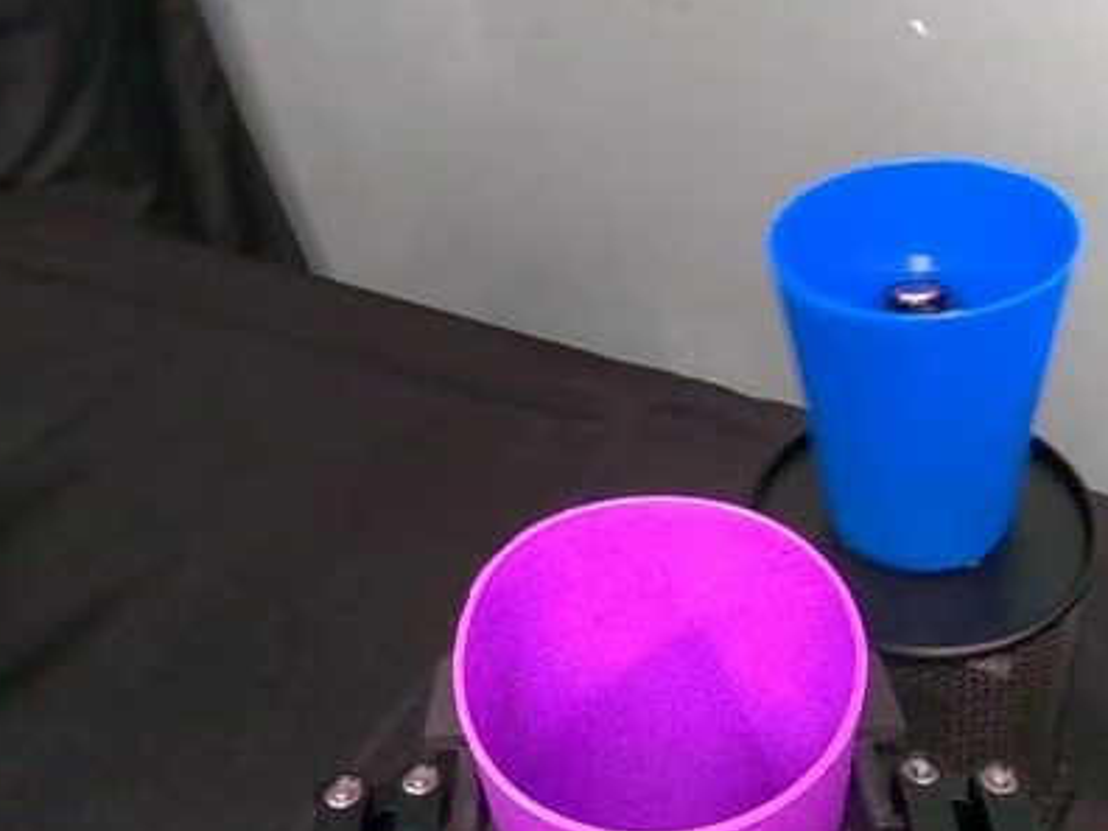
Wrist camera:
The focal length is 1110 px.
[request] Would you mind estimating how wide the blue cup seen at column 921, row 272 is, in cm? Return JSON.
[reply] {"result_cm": 5.3}
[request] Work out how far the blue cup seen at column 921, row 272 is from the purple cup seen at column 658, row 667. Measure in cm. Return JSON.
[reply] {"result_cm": 16.2}
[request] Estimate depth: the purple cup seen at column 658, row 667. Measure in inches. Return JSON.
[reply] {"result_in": 6.2}
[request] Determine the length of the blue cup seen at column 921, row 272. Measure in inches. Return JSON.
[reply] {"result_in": 3.8}
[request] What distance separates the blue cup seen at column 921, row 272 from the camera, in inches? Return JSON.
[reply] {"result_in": 11.2}
